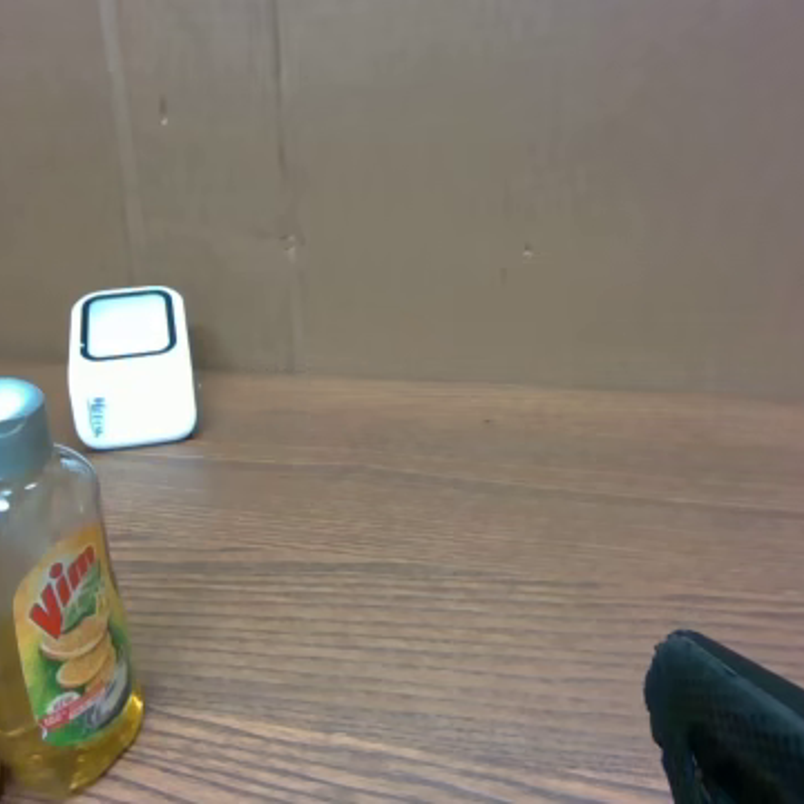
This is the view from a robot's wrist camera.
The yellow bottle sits 18.2 centimetres from the gripper's fingertips.
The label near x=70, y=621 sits 19.2 centimetres from the gripper's fingertips.
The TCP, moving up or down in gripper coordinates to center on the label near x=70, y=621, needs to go 11.0 centimetres down.
